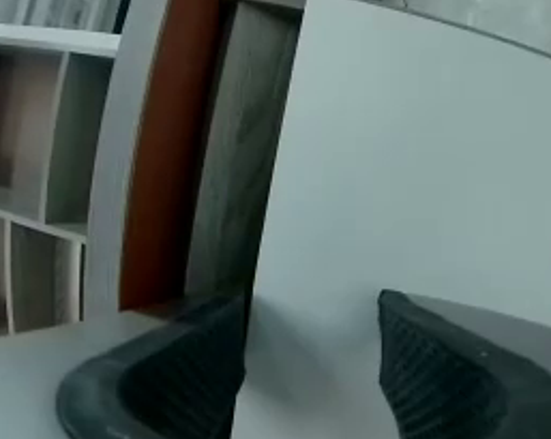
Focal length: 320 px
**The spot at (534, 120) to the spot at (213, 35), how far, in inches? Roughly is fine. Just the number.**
5

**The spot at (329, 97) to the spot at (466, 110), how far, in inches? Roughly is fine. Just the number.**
2

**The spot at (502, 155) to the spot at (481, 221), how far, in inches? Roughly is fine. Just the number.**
1

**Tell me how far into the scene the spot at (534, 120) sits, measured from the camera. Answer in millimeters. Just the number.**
83

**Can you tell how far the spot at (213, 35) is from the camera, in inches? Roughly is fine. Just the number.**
4

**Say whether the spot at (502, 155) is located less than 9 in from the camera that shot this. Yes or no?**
yes

